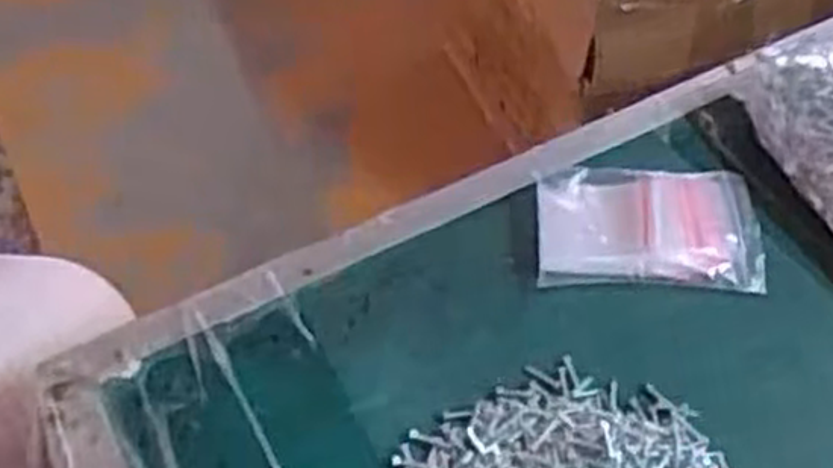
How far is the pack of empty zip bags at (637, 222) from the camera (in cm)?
60.6
